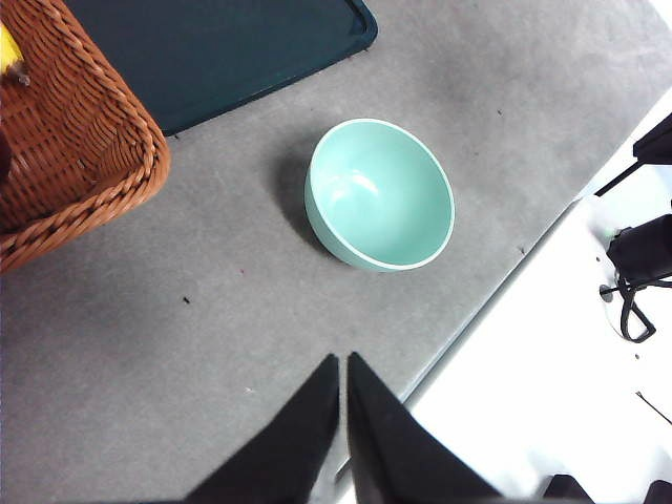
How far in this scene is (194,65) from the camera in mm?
372

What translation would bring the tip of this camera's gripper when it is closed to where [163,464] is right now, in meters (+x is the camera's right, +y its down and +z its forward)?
(-0.107, 0.095, 0.158)

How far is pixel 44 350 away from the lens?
0.897 ft

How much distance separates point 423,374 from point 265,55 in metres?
0.30

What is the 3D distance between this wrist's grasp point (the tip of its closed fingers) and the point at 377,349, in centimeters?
24.9

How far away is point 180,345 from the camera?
0.31m

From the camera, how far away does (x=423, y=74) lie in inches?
19.36

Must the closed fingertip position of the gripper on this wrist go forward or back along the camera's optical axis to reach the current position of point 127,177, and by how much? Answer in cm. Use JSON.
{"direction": "forward", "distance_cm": 14.0}

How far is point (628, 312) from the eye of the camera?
19.87 inches

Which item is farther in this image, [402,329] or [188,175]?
[402,329]

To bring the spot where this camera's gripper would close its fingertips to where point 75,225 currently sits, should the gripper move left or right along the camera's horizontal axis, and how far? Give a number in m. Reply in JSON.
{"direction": "left", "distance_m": 0.137}

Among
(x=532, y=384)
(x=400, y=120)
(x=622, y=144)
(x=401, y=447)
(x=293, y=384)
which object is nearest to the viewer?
(x=401, y=447)

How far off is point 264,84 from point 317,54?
2.74 inches

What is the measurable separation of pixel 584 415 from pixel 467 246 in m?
0.19

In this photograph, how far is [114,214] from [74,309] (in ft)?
0.24

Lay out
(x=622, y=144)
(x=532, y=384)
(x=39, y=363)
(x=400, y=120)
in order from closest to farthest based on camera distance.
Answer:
(x=39, y=363), (x=532, y=384), (x=400, y=120), (x=622, y=144)

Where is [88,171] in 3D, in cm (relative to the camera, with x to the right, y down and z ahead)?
(-16.3, -5.2, 30.6)

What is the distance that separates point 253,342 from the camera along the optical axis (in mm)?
327

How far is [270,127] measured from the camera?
1.277ft

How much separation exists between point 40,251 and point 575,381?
1.433 feet

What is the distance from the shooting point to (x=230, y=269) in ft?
1.10

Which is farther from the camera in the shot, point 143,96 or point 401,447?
point 143,96

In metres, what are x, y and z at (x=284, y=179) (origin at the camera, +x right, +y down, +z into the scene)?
(-0.048, -0.059, 0.380)

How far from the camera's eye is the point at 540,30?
2.022 ft

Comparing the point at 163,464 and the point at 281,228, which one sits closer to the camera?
the point at 163,464

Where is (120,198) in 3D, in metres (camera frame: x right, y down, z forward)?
(-0.119, -0.029, 0.255)

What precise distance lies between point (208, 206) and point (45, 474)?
7.35 inches
